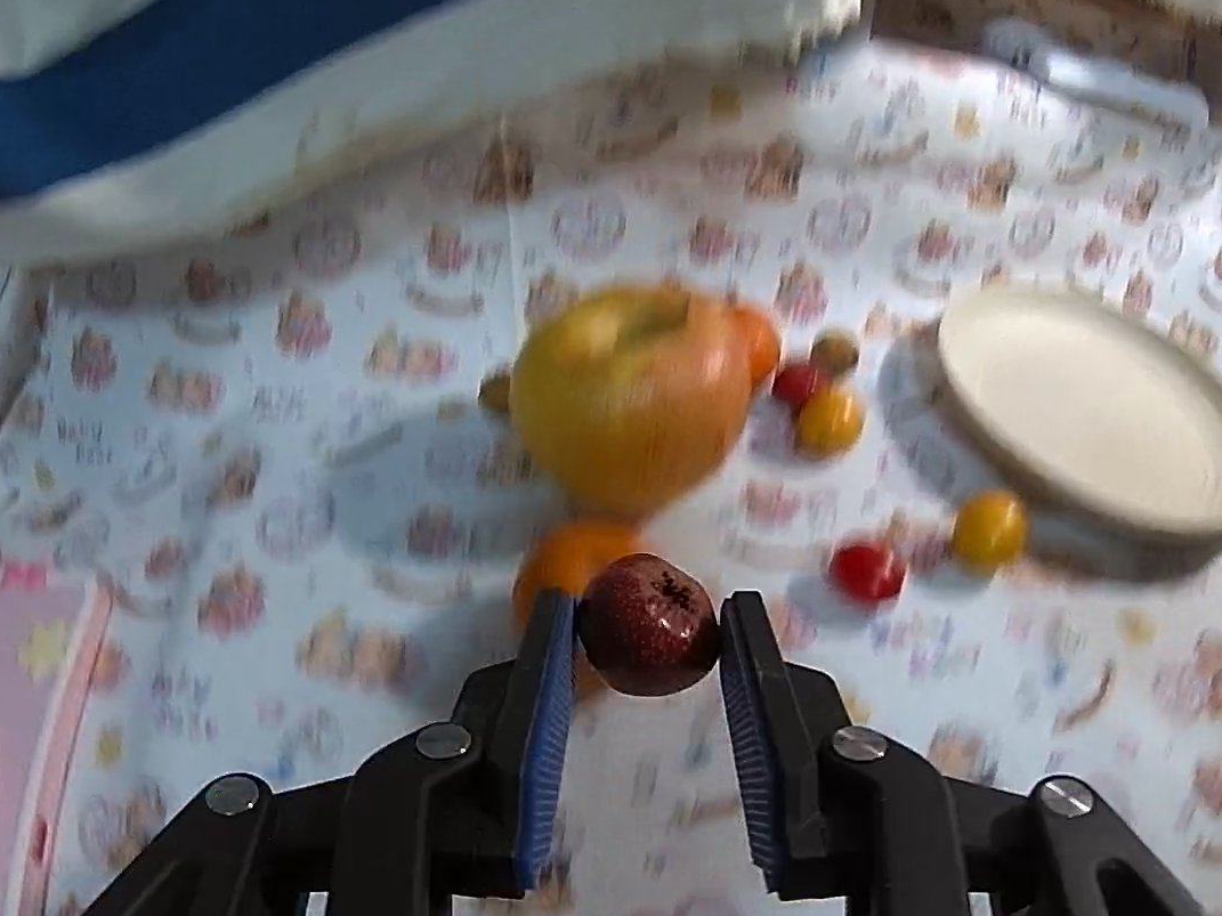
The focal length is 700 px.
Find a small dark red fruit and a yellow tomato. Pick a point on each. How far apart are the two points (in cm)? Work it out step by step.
Small dark red fruit: at (650, 625), depth ≈ 11.3 cm
Yellow tomato: at (830, 418), depth ≈ 28.1 cm
Difference across the image ≈ 8.4 cm
Depth difference = 28.1 - 11.3 = 16.8 cm
Total distance = √(difference across the image² + depth difference²) = √(8.4² + 16.8²) = 18.8 cm
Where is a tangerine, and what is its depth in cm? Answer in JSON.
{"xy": [571, 562], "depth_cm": 19.9}
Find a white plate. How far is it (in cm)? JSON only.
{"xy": [1101, 408], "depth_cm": 30.8}
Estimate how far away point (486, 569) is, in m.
0.25
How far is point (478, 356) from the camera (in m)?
0.34
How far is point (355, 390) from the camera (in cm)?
32.8
